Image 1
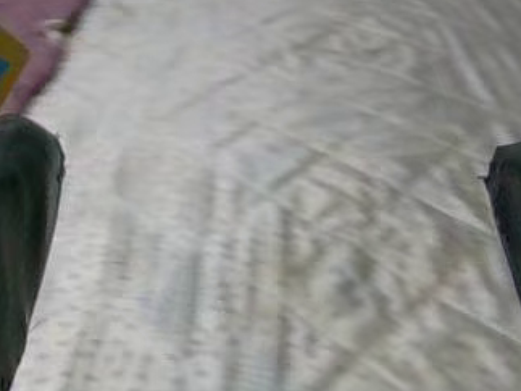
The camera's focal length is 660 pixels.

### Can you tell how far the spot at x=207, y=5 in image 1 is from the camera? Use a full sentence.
Seen from the camera, the spot at x=207, y=5 in image 1 lies at a depth of 1.041 m.

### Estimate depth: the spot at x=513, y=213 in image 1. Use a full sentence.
The photo places the spot at x=513, y=213 in image 1 at a depth of 0.100 m.

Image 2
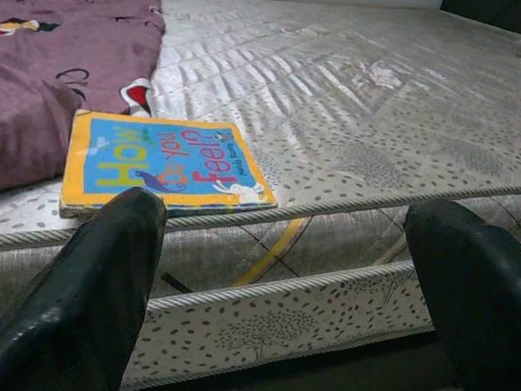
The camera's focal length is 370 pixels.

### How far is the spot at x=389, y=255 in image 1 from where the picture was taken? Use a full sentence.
Relative to the camera, the spot at x=389, y=255 in image 1 sits at a depth of 0.606 m.

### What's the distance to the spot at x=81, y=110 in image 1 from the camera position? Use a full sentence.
The estimated depth of the spot at x=81, y=110 in image 1 from the camera is 0.812 m.

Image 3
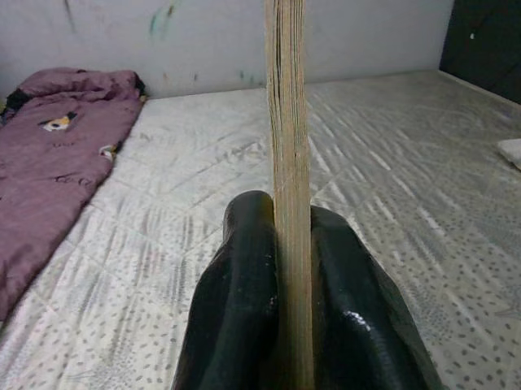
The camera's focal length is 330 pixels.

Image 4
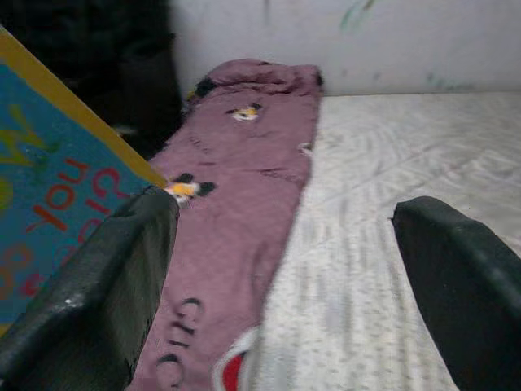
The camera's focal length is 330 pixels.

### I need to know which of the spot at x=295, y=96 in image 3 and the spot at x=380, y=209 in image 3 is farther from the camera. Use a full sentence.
Of the spot at x=295, y=96 in image 3 and the spot at x=380, y=209 in image 3, the camera is farther from the spot at x=380, y=209 in image 3.

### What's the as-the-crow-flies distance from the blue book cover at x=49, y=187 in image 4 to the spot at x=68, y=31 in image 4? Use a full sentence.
Measured in 3D, the distance from the blue book cover at x=49, y=187 in image 4 to the spot at x=68, y=31 in image 4 is 0.946 m.

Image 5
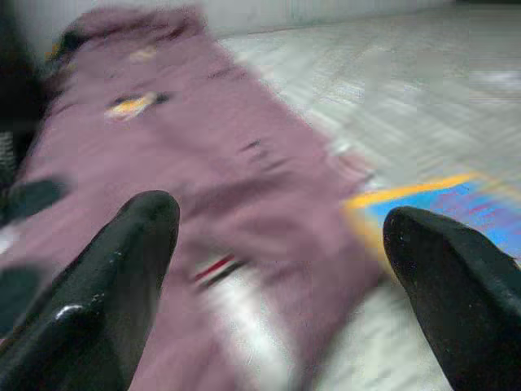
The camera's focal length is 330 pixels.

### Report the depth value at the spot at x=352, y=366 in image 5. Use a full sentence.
The camera sees the spot at x=352, y=366 in image 5 at a depth of 0.222 m.

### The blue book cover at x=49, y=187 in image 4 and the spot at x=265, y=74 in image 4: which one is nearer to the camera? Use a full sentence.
From the camera's viewpoint, the closer of the blue book cover at x=49, y=187 in image 4 and the spot at x=265, y=74 in image 4 is the blue book cover at x=49, y=187 in image 4.

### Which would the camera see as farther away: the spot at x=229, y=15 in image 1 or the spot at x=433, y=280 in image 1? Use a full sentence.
Comparing how far the spot at x=229, y=15 in image 1 and the spot at x=433, y=280 in image 1 are from the camera, the farther is the spot at x=229, y=15 in image 1.

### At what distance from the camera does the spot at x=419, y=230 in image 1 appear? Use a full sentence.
Relative to the camera, the spot at x=419, y=230 in image 1 sits at a depth of 0.630 m.

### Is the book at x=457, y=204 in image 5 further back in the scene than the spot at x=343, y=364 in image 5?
Yes

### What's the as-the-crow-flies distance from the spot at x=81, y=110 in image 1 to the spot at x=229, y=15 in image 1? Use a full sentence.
The Euclidean distance from the spot at x=81, y=110 in image 1 to the spot at x=229, y=15 in image 1 measures 0.320 m.

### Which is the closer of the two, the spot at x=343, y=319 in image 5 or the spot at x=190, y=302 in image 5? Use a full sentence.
Looking at the spot at x=343, y=319 in image 5 and the spot at x=190, y=302 in image 5, the camera sits closer to the spot at x=190, y=302 in image 5.

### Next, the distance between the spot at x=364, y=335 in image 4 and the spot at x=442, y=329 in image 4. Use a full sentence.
The spot at x=364, y=335 in image 4 and the spot at x=442, y=329 in image 4 are 0.440 m apart.

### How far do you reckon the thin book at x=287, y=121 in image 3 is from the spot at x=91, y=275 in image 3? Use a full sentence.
The spot at x=91, y=275 in image 3 lies at a distance from the thin book at x=287, y=121 in image 3 of about 0.613 m.

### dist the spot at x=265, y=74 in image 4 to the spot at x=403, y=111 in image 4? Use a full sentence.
The distance from the spot at x=265, y=74 in image 4 to the spot at x=403, y=111 in image 4 is 0.515 m.

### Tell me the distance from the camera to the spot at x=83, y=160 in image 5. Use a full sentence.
The depth of the spot at x=83, y=160 in image 5 is 0.479 m.

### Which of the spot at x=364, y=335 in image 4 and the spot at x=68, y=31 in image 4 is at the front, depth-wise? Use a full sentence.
Of the spot at x=364, y=335 in image 4 and the spot at x=68, y=31 in image 4, nearest the camera position is the spot at x=364, y=335 in image 4.

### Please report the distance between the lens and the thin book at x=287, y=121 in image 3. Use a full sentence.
Relative to the camera, the thin book at x=287, y=121 in image 3 sits at a depth of 0.076 m.

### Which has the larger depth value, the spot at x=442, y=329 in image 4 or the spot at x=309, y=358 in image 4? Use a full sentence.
Comparing how far the spot at x=442, y=329 in image 4 and the spot at x=309, y=358 in image 4 are from the camera, the farther is the spot at x=309, y=358 in image 4.

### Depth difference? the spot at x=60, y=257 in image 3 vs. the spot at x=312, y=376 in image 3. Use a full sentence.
Relative to the spot at x=312, y=376 in image 3, the spot at x=60, y=257 in image 3 is further back by 0.557 m.

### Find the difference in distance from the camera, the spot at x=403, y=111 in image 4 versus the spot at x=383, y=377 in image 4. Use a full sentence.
The front-to-back separation from the spot at x=383, y=377 in image 4 back to the spot at x=403, y=111 in image 4 is 0.701 m.

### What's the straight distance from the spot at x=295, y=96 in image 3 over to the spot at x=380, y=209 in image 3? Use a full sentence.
A straight line from the spot at x=295, y=96 in image 3 to the spot at x=380, y=209 in image 3 would be 0.648 m long.

